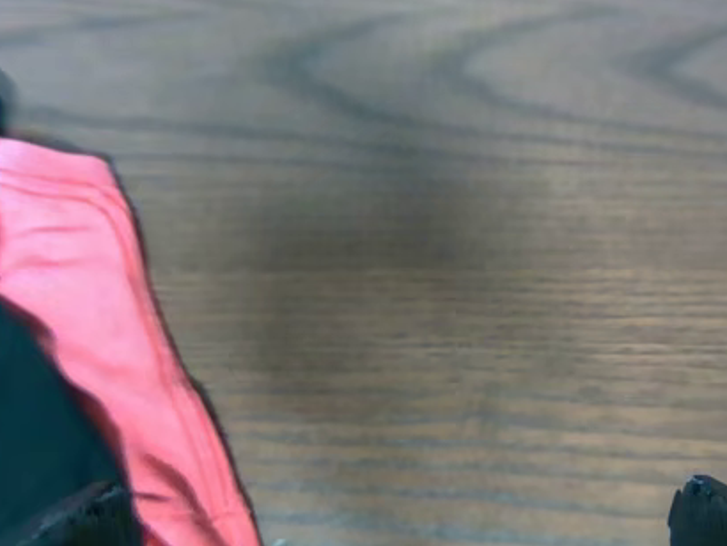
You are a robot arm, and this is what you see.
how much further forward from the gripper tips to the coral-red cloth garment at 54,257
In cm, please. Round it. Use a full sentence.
To be level with the coral-red cloth garment at 54,257, the gripper must still advance 16 centimetres.
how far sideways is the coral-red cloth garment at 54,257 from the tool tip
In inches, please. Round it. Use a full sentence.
Centering the tool tip on the coral-red cloth garment at 54,257 calls for a sideways translation of 6 inches to the left.
